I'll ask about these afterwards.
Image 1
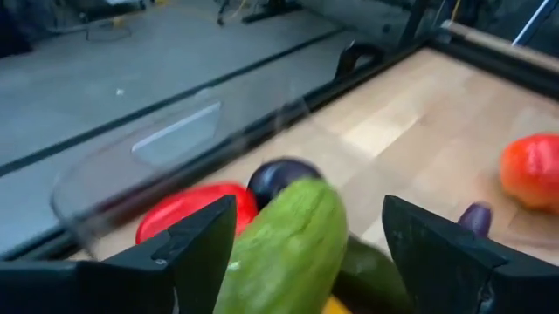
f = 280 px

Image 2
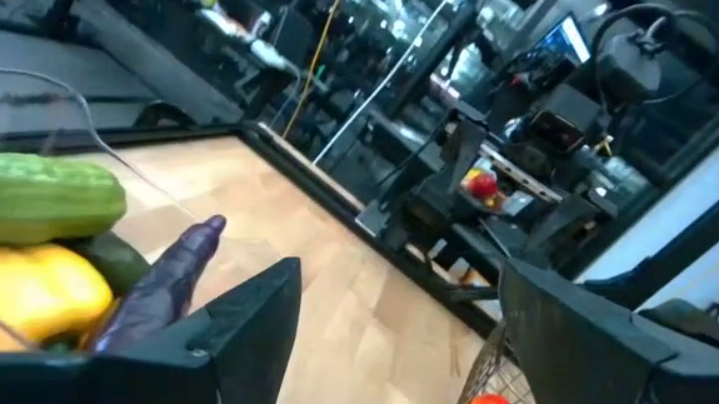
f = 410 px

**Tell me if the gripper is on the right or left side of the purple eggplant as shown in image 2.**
right

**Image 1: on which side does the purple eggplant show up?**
right

